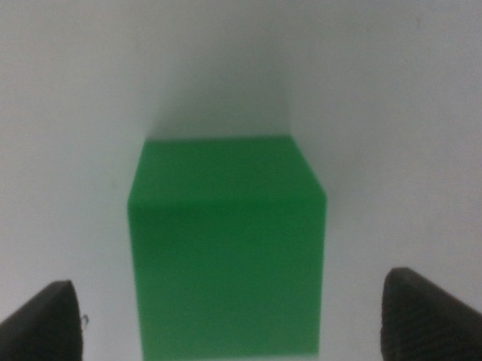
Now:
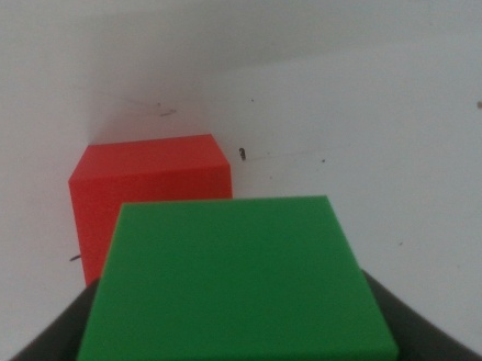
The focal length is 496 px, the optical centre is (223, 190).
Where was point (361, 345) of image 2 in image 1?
on the gripper
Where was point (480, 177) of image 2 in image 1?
out of view
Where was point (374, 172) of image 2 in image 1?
out of view
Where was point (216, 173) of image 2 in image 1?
moved
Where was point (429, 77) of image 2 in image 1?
out of view
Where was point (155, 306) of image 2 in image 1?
moved
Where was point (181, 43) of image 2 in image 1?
out of view
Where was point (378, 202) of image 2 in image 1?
out of view
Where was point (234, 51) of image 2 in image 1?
out of view
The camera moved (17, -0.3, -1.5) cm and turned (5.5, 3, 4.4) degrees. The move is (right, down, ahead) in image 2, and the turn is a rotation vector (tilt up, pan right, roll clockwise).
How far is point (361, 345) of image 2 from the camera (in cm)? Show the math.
In image 1: it moves with the camera, so can't triangulate
Estimated depth ≈ 8.4 cm
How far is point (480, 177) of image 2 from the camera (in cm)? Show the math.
In image 1: out of view, so can't triangulate
Estimated depth ≈ 21.1 cm
